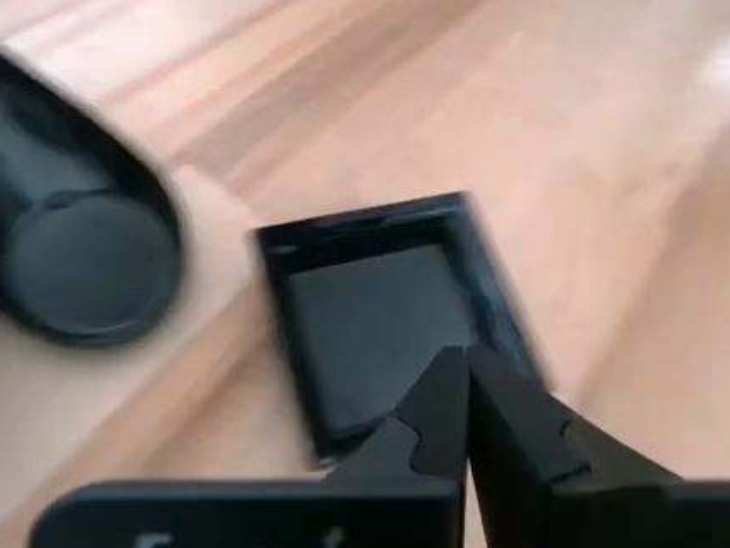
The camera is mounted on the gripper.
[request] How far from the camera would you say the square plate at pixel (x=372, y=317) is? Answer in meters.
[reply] 0.148
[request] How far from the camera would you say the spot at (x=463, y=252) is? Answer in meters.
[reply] 0.155
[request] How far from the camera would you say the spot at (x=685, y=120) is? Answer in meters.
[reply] 0.210
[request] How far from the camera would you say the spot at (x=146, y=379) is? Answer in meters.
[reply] 0.141
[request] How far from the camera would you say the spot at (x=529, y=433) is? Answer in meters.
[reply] 0.068
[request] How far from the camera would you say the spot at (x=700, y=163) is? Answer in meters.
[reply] 0.201
